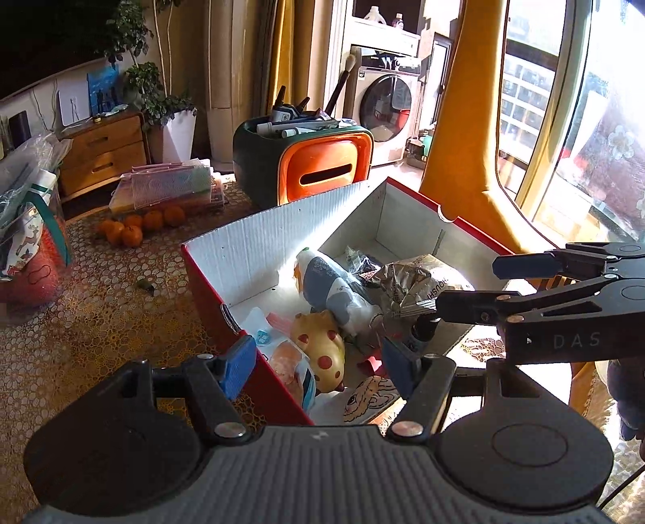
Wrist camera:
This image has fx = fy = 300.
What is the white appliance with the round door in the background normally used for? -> It is normally used for washing clothes.
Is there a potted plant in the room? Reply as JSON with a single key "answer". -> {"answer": "yes"}
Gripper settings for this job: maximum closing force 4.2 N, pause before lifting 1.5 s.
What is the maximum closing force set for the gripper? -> The maximum closing force is set to 4.2 N.
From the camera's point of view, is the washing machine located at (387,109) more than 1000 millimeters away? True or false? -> true
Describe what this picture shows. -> A black gripper reaches toward an open red and white box of small items on a patterned tabletop, with orange fruits, a plastic bag, a wooden cabinet and a front-loading machine around it.
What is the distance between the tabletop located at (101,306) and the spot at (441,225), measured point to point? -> 450 millimeters
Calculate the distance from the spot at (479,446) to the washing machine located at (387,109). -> 2223 millimeters
